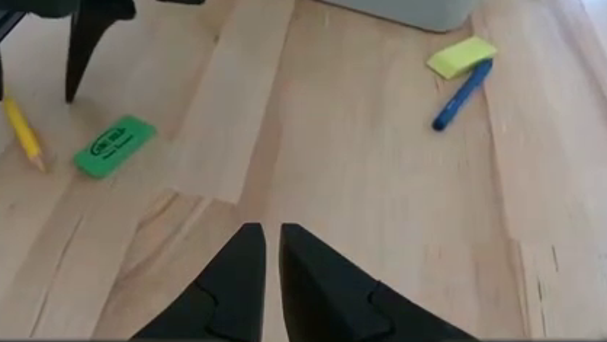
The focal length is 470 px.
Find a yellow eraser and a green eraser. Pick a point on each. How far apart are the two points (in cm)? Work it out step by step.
Yellow eraser: at (458, 57), depth ≈ 32.4 cm
Green eraser: at (128, 134), depth ≈ 27.2 cm
Difference across the image ≈ 22.4 cm
Depth difference = 32.4 - 27.2 = 5.2 cm
Distance = √(difference across the image² + depth difference²) = √(22.4² + 5.2²) = 23.0 cm
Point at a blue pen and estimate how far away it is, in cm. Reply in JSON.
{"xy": [484, 69], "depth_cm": 31.9}
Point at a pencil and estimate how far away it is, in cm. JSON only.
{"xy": [25, 134], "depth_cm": 26.8}
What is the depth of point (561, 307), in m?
0.215
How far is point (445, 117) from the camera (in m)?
0.286
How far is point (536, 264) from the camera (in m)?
0.229
